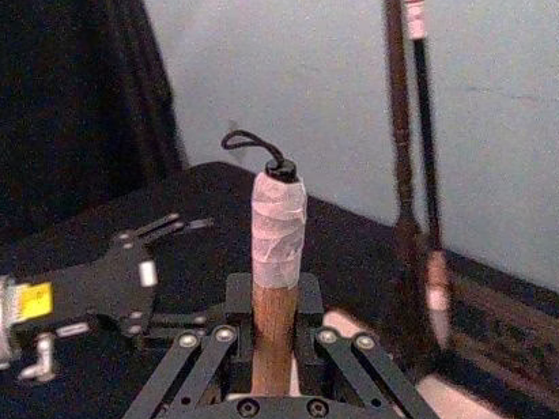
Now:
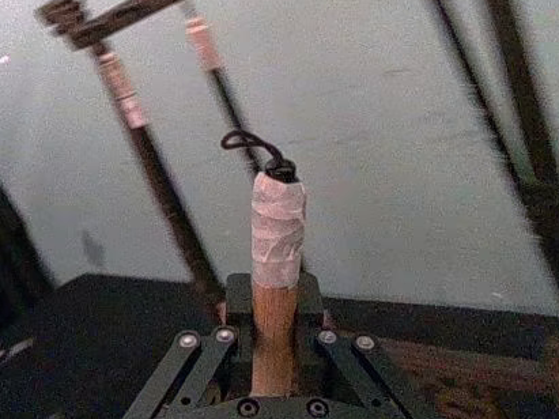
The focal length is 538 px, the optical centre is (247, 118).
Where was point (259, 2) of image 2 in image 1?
out of view
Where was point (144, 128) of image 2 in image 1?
[422, 41]
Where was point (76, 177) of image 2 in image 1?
[244, 65]
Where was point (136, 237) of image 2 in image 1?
[289, 142]
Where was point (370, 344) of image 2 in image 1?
on the gripper
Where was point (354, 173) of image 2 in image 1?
out of view
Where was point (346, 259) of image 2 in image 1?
[536, 238]
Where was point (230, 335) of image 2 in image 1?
on the gripper
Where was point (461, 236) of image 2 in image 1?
out of view
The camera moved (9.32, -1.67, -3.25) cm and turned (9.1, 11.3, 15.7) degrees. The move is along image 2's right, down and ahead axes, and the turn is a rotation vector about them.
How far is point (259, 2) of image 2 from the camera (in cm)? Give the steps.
Same point in image 1: out of view, so can't triangulate
Depth by eye ≈ 45.4 cm
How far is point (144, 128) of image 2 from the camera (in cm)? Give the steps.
Same point in image 1: (422, 41)
Lens distortion: small
With the camera's turn undone = (422, 41) rotated by (-9.1, -11.3, -15.7) degrees = (296, 100)
Disparity in x = 296 - 144 = 152 px
Pixels from centre = 296 - 247 = 49 px
Depth = (focal length · move right - pixels from centre · move ahead) / disparity = (538 · 9.32 - 49 · (-3.25)) / 152 = (5014.16 - (-159.25)) / 152 = 5173.41 / 152 = 34.0 cm
